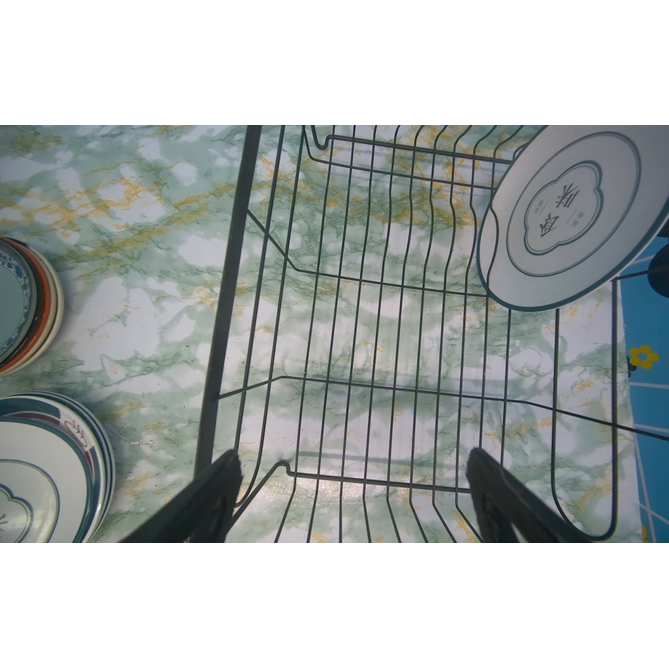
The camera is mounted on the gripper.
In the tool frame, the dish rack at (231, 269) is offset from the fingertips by 7.4 cm left, 5.4 cm up and 8.4 cm forward.
